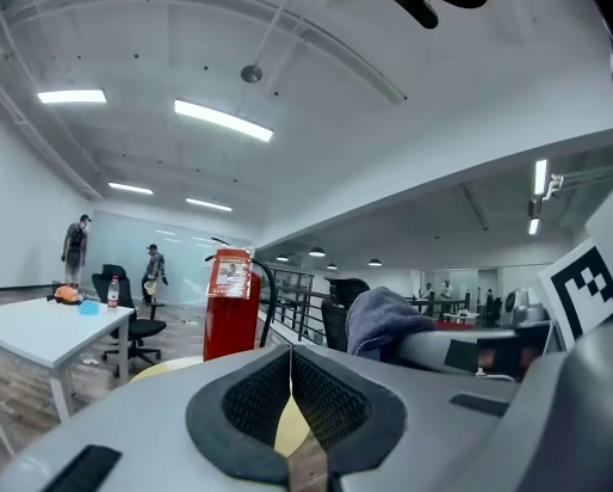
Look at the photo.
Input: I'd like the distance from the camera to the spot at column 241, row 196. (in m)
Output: 5.36 m.
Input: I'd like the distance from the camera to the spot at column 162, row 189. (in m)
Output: 4.61 m.
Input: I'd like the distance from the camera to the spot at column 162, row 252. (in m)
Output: 4.44 m.
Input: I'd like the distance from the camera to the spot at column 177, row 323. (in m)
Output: 2.85 m.
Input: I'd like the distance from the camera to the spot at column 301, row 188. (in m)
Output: 3.97 m.
